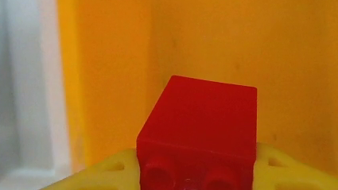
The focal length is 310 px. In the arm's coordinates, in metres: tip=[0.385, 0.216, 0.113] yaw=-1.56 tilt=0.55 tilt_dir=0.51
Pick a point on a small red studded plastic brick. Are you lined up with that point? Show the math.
Small red studded plastic brick: pixel (197, 136)
Spot straight below the gripper: (194, 167)
Error right in the picture ≈ 0.004 m
Error up in the picture ≈ 0.012 m
Picture right, in the arm's axes = (cos(yaw), sin(yaw)) = (cos(-1.56), sin(-1.56)) = (0.011, -1.000)
Picture up, in the arm's axes = (-sin(yaw), cos(yaw)) = (1.000, 0.011)
Move = error right · picture right + error up · picture up = 0.004 · (0.011, -1.000) + 0.012 · (1.000, 0.011) = (0.012, -0.004) m
New position = tip + move = (0.385, 0.216) + (0.012, -0.004) = (0.397, 0.212) m
Distance to move = √(0.012² + (-0.004)²) = 0.013 m
Lined up (within 0.02 m)? 0.013 < 0.02, so yes
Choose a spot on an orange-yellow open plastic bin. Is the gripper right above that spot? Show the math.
Orange-yellow open plastic bin: pixel (98, 17)
Spot straight below the gripper: (194, 167)
Error right in the picture ≈ -0.056 m
Error up in the picture ≈ 0.052 m
Picture right, in the arm's axes = (cos(yaw), sin(yaw)) = (cos(-1.56), sin(-1.56)) = (0.011, -1.000)
Picture up, in the arm's axes = (-sin(yaw), cos(yaw)) = (1.000, 0.011)
Move = error right · picture right + error up · picture up = -0.056 · (0.011, -1.000) + 0.052 · (1.000, 0.011) = (0.051, 0.057) m
New position = tip + move = (0.385, 0.216) + (0.051, 0.057) = (0.436, 0.273) m
Distance to move = √(0.051² + 0.057²) = 0.076 m
Lined up (within 0.02 m)? 0.076 ≥ 0.02, so no
